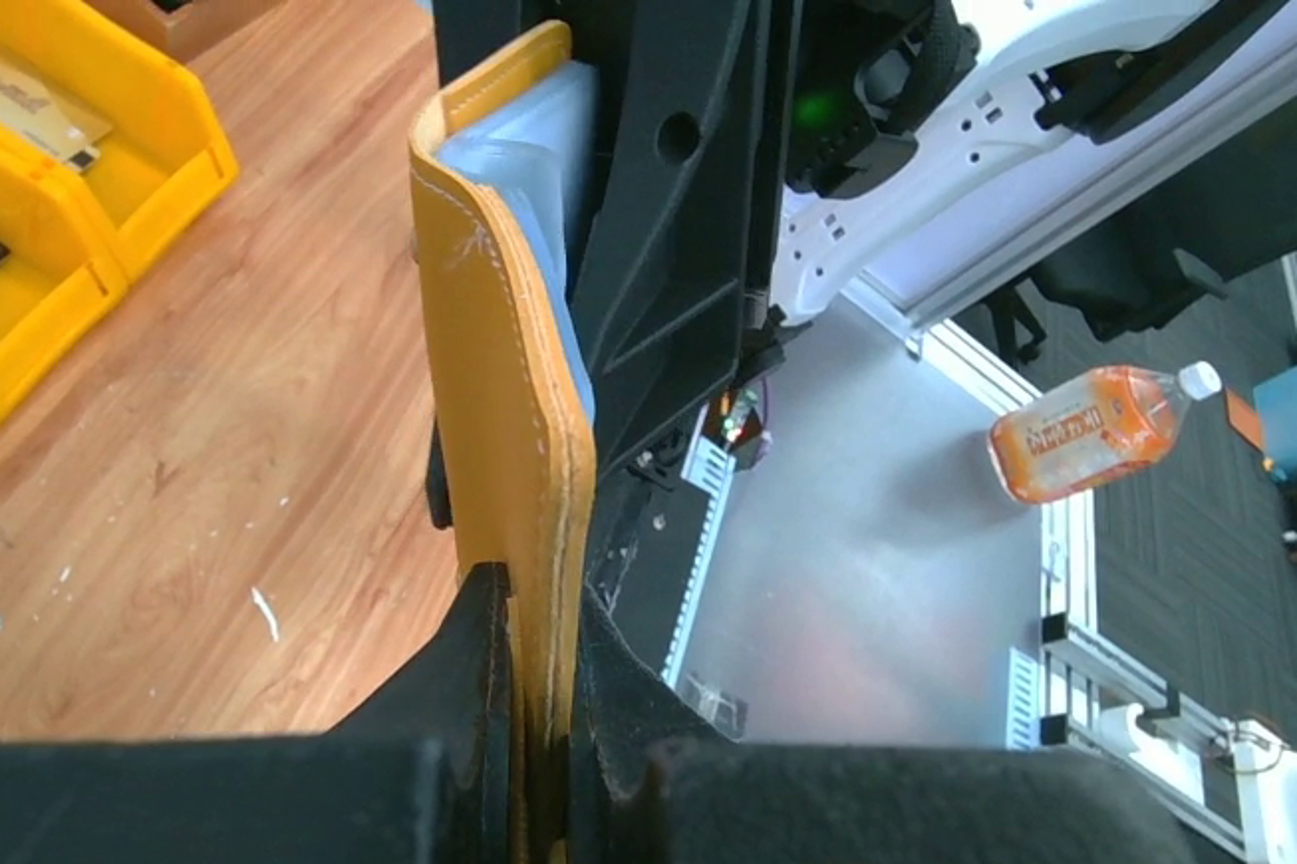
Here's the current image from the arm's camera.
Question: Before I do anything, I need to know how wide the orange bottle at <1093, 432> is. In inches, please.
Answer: Probably around 3.9in.

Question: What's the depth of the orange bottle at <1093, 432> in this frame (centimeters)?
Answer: It's roughly 80.9cm from the lens.

